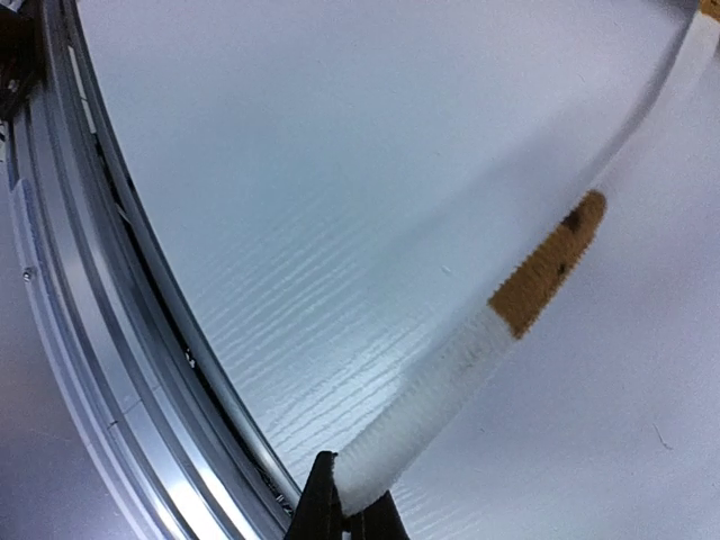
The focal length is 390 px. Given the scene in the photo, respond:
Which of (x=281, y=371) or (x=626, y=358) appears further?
(x=281, y=371)

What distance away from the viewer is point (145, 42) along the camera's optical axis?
21.4cm

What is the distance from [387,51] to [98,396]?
243 millimetres

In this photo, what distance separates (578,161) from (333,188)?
106 millimetres

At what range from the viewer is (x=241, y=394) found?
0.171 m

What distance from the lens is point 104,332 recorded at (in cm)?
18.5

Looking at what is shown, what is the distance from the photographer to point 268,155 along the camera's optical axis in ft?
0.576

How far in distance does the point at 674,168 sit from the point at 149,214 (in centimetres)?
26.5

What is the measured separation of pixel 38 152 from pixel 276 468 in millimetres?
284

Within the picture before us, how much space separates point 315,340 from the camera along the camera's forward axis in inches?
6.39

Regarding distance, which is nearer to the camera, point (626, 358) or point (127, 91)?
point (626, 358)

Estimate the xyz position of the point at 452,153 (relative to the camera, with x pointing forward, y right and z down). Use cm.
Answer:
(15.2, 4.2, -4.9)

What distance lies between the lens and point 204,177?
0.185m

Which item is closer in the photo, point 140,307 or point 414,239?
point 414,239

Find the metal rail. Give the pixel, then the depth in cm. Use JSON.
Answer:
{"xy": [101, 338], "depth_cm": 18.6}

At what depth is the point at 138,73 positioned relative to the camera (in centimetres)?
21.1

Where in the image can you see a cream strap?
[450, 394]

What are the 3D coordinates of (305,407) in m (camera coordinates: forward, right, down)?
(0.161, -0.020, 0.060)

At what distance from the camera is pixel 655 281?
0.125 meters
